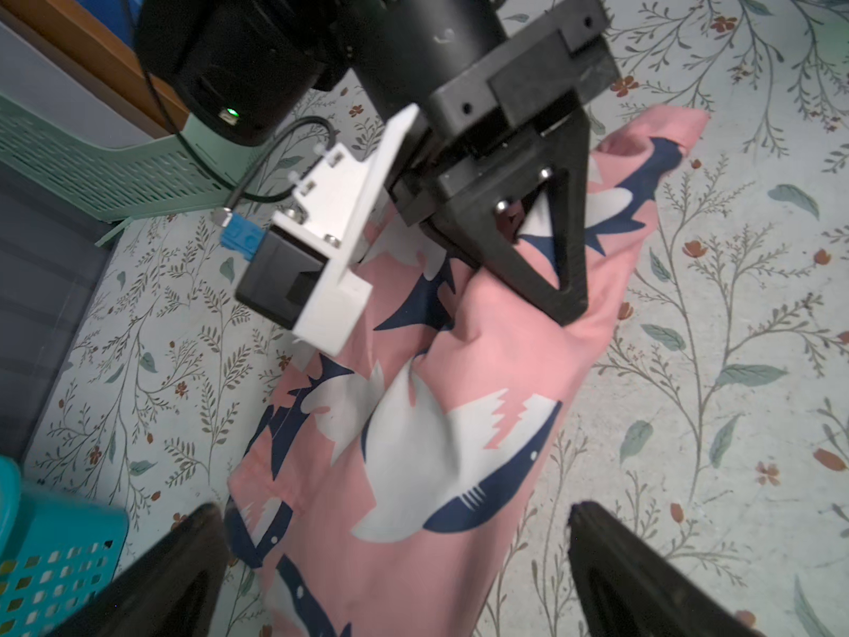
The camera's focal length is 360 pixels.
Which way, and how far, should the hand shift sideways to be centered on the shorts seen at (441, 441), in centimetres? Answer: 2.1 centimetres to the right
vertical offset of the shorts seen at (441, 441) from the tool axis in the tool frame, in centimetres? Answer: 2.9 centimetres down
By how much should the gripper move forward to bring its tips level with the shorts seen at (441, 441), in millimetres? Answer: about 55 millimetres
